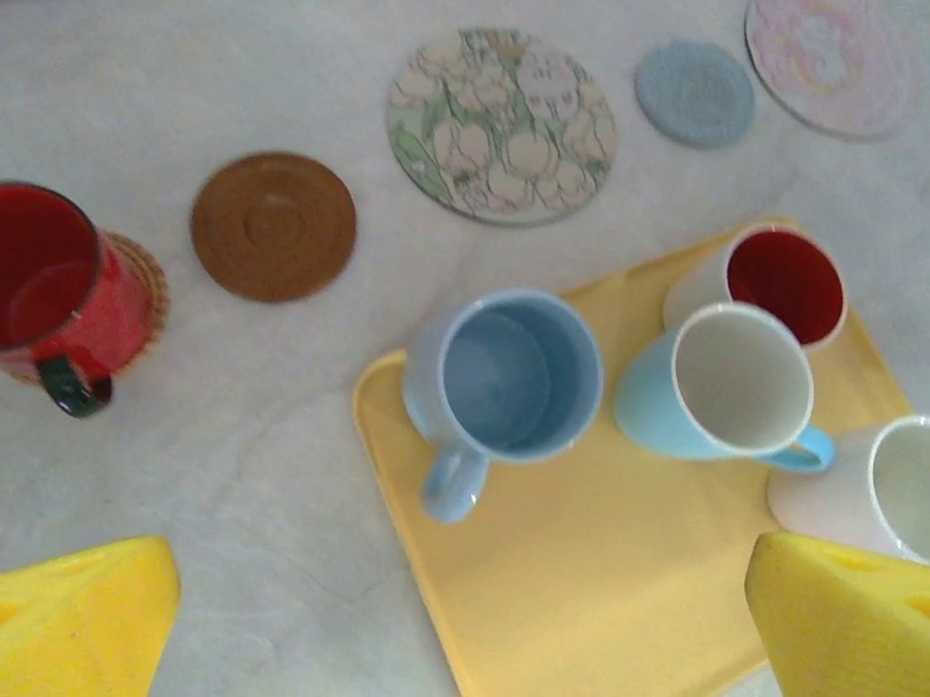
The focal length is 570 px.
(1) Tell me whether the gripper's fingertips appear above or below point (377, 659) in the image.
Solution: Above.
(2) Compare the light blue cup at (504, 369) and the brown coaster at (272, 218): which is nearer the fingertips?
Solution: The light blue cup.
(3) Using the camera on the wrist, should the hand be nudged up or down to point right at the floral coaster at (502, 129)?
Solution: Up.
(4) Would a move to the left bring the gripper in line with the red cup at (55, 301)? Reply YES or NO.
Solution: YES.
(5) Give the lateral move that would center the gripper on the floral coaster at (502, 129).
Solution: 3.6 centimeters to the right.
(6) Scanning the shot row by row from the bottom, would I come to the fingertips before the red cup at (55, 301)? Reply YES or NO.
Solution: YES.
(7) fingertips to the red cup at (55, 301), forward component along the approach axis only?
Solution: Roughly 25.7 centimeters.
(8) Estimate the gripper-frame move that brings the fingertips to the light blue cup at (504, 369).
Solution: 3.2 centimeters to the right; 10.6 centimeters down; 26.8 centimeters forward.
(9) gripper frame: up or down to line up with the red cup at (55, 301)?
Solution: Down.
